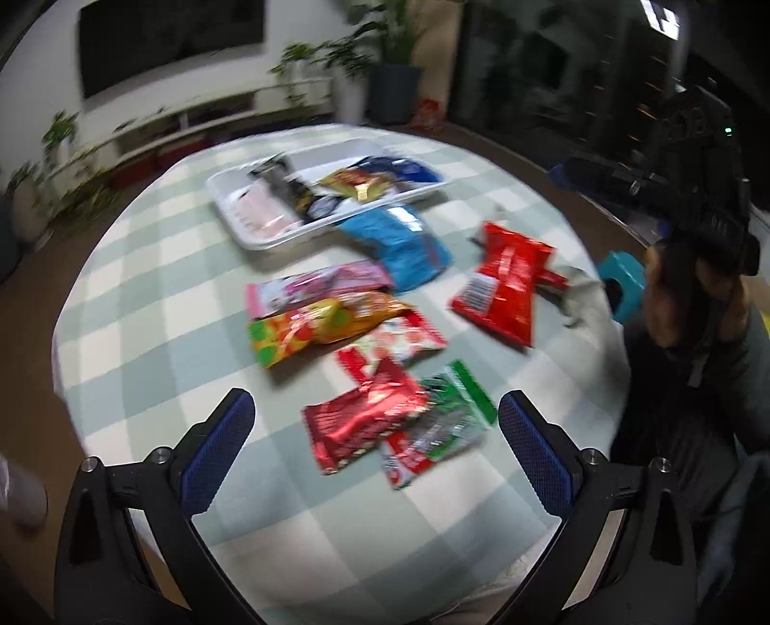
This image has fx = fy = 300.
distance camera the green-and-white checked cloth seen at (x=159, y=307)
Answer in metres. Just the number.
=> 0.230
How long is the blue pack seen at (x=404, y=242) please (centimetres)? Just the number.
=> 9.2
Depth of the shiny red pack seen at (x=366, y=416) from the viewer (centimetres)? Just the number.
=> 17.3
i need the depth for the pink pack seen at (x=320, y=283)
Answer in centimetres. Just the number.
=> 24.3
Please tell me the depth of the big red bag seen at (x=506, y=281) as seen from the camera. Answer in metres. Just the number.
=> 0.236
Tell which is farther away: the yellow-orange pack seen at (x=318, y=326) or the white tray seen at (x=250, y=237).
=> white tray
